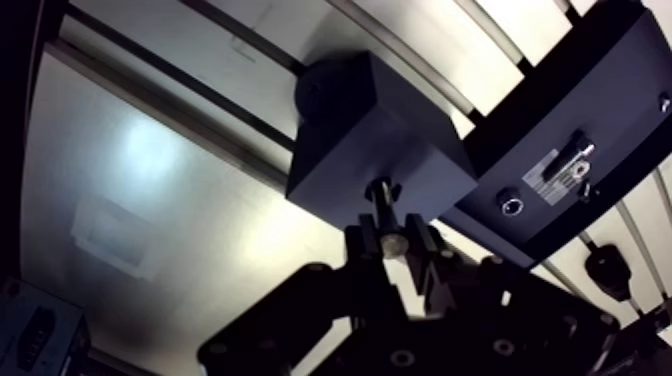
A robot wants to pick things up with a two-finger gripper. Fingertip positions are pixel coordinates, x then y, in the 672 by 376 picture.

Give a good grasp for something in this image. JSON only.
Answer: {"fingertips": [[556, 139], [582, 166]]}

